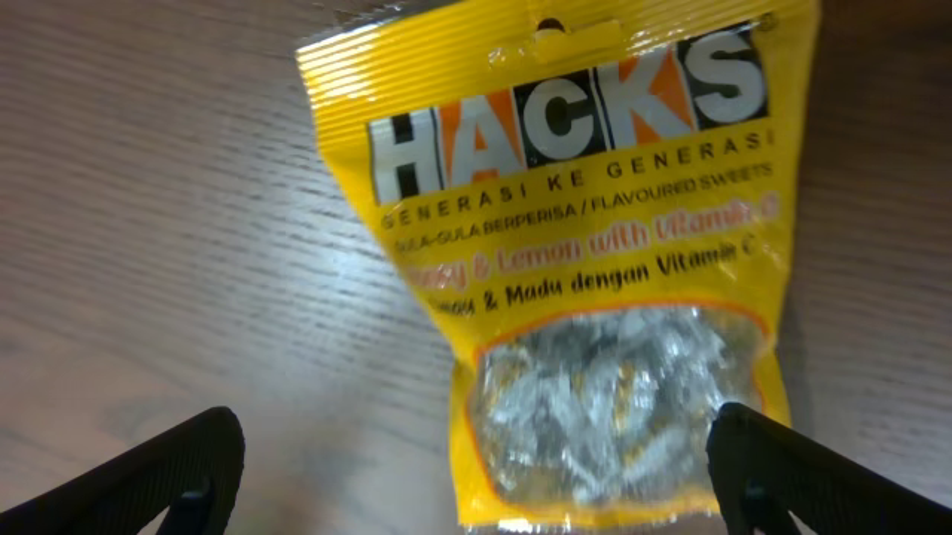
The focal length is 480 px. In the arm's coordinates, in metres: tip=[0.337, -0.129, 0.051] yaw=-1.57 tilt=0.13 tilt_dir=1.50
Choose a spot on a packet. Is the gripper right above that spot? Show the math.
Packet: pixel (560, 135)
Where the gripper would land: (487, 356)
Error right in the image: about 0.014 m
Error up in the image: about 0.053 m
Image right, in the arm's axes = (cos(yaw), sin(yaw)) = (cos(-1.57), sin(-1.57)) = (0.001, -1.000)
Image up, in the arm's axes = (-sin(yaw), cos(yaw)) = (1.000, 0.001)
Move = error right * image right + error up * image up = 0.014 * (0.001, -1.000) + 0.053 * (1.000, 0.001) = (0.053, -0.014) m
Goal = tip + move = (0.337, -0.129) + (0.053, -0.014) = (0.390, -0.143) m
Length of the move = sqrt(0.053^2 + (-0.014)^2) = 0.055 m
Lined up (within 0.02 m)? 0.055 >= 0.02, so no
